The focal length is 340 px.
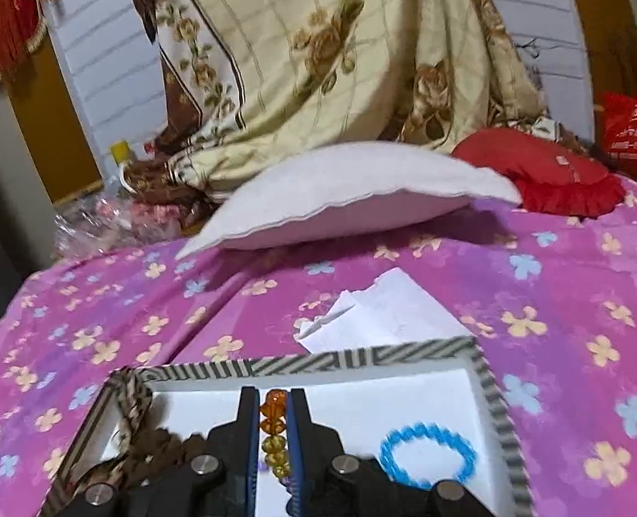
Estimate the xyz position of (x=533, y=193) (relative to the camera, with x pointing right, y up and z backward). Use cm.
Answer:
(35.2, 11.8, -46.8)

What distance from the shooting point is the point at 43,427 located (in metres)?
0.257

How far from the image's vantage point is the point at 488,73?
688 millimetres

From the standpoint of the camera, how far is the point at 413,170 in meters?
0.386

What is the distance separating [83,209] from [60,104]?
56.5 centimetres

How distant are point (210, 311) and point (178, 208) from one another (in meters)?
0.488

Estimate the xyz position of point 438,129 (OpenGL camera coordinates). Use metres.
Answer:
(0.311, 0.334, -0.788)

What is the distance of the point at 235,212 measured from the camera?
417 mm

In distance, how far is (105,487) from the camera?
53 mm

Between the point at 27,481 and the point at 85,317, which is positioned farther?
the point at 85,317

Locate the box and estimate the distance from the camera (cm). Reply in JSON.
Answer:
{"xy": [494, 408], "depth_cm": 19.0}

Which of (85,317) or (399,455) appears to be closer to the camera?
(399,455)

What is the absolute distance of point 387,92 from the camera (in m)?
0.702

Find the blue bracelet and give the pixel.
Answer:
(427, 458)

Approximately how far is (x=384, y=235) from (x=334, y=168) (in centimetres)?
11.6

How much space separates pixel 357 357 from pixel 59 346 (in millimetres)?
445

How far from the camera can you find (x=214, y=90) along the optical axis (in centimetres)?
84.7

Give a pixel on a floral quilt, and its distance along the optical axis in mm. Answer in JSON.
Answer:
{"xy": [338, 41], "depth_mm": 719}

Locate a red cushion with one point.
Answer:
(555, 175)

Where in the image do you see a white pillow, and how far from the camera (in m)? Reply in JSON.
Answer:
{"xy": [355, 197], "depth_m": 0.376}

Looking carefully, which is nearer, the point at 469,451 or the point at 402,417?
the point at 469,451

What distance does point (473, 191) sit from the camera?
0.360 metres

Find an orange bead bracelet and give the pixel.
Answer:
(272, 431)
